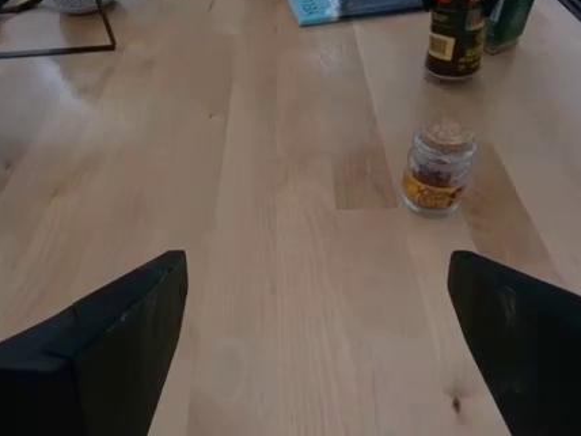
Operator: Which statement about distance from the camera is true: the green-lidded jar seen at column 508, row 19 is nearer or the small cork-topped jar seen at column 441, row 156 is nearer?
a) the small cork-topped jar is nearer
b) the green-lidded jar is nearer
Robot: a
Operator: If a scanner read this picture from top to bottom, which of the small cork-topped jar seen at column 441, row 156 or the green-lidded jar seen at column 508, row 19 would get scanned last?
a) the green-lidded jar
b) the small cork-topped jar
Robot: b
Operator: If a background remover erased everything farther away than the nearer of the green-lidded jar seen at column 508, row 19 and the small cork-topped jar seen at column 441, row 156, would the green-lidded jar seen at column 508, row 19 survive?
a) no
b) yes
Robot: a
Operator: With pixel x growing to the right, is the gripper's x-coordinate smaller or larger than the small cork-topped jar seen at column 441, row 156's in the camera image?
a) smaller
b) larger
Robot: a
Operator: If a hook dragged the small cork-topped jar seen at column 441, row 156 horizontally until it reached the nearer side edge of the picture, would it move right or left?
a) left
b) right
Robot: b
Operator: If I crop the image to keep only what lies right of the gripper, will the green-lidded jar seen at column 508, row 19 still be in the crop?
a) yes
b) no
Robot: a
